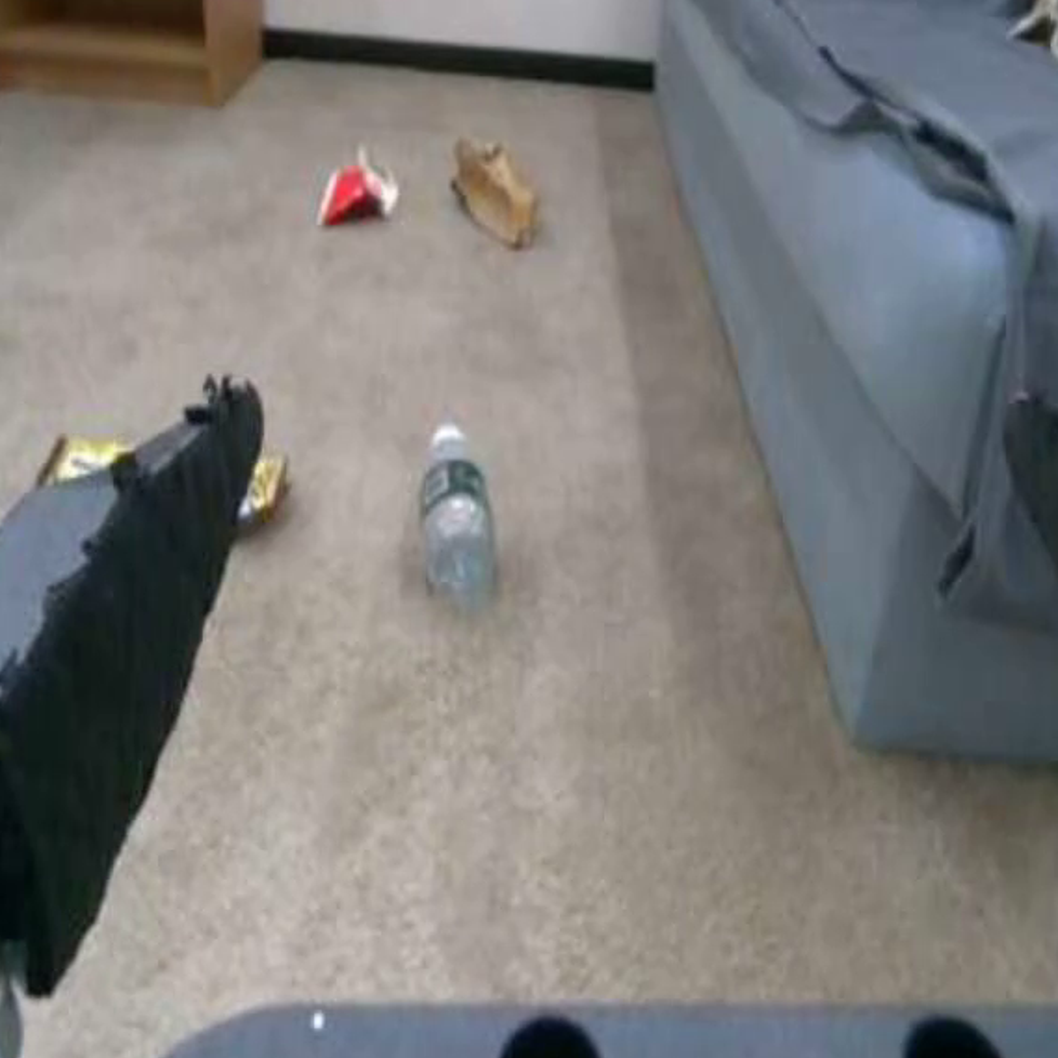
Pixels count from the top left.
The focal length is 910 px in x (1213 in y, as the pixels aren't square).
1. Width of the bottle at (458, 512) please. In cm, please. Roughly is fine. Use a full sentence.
A grasp on the bottle at (458, 512) requires a jaw opening of about 6 cm.
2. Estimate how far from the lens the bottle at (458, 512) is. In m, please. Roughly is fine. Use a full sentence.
Seen from the camera, the bottle at (458, 512) lies at a depth of 0.71 m.
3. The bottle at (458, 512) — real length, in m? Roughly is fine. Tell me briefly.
The estimated length of the bottle at (458, 512) is 0.15 m.
